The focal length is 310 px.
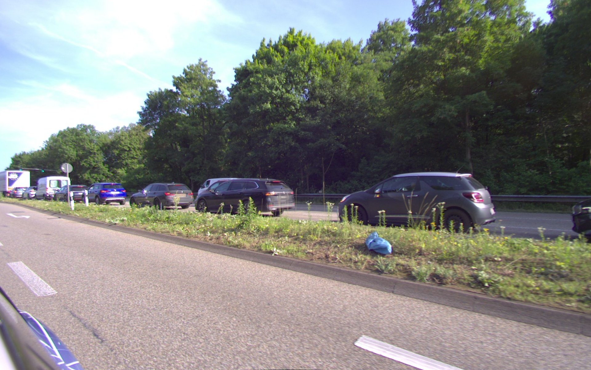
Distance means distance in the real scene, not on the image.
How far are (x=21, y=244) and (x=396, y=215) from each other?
10299 mm

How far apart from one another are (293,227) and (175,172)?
37.9m

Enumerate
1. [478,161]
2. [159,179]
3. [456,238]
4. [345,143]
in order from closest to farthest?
[456,238]
[478,161]
[345,143]
[159,179]

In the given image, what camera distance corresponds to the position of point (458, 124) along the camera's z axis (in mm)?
21489

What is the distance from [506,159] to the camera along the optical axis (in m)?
19.9

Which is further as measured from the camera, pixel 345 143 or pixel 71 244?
pixel 345 143

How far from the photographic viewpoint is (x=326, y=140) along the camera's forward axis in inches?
918

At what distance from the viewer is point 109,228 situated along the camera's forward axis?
11.5 metres

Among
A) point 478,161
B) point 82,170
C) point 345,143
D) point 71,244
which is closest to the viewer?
point 71,244

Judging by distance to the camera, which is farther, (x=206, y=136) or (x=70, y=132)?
(x=70, y=132)

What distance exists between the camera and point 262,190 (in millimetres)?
10943

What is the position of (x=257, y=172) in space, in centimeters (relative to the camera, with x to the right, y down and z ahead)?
(-383, -133, 3541)

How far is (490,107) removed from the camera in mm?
19643

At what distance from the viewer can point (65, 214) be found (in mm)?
16719

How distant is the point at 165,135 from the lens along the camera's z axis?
40.4 metres

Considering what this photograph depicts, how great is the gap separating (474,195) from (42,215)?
73.6 ft

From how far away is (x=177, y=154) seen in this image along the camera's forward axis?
132 ft

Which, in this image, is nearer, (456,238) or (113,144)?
(456,238)

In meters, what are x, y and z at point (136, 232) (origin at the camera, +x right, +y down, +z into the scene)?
(-5.07, 1.54, 10.06)

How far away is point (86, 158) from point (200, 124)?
144 ft

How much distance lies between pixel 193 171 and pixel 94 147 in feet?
134

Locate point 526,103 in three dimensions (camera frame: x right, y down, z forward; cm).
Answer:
(1761, -585, 2295)

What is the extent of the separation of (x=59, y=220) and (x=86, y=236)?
7.39m
